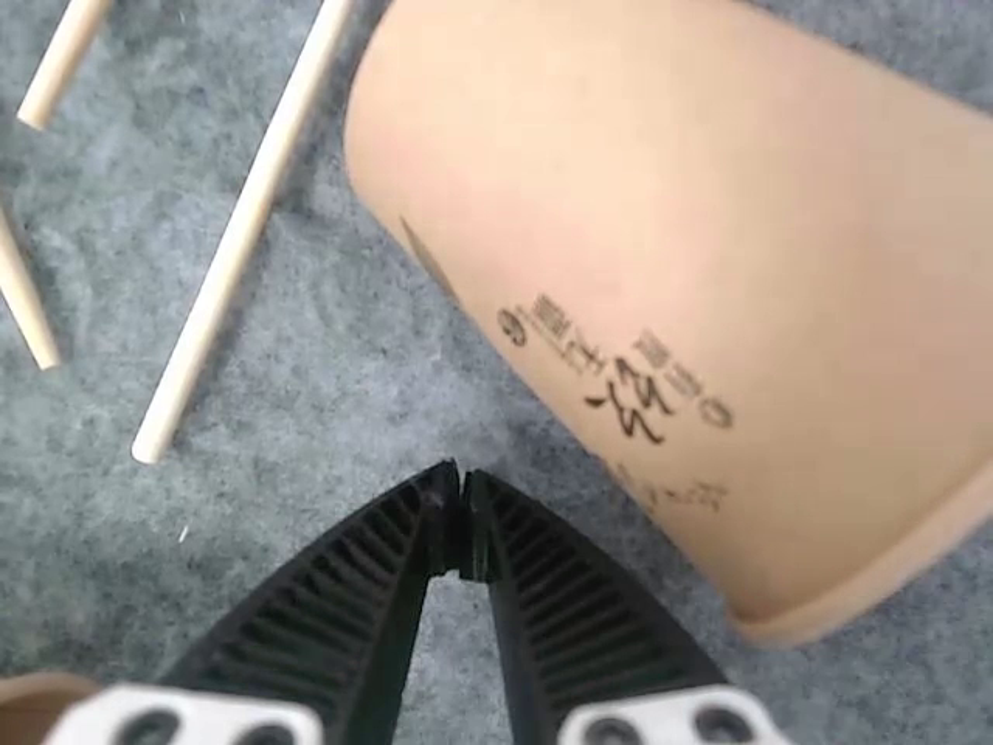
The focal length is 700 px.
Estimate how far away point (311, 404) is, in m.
0.14
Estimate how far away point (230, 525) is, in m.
0.14
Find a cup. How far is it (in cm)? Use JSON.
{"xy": [700, 280], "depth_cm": 7.5}
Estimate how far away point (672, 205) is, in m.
0.08
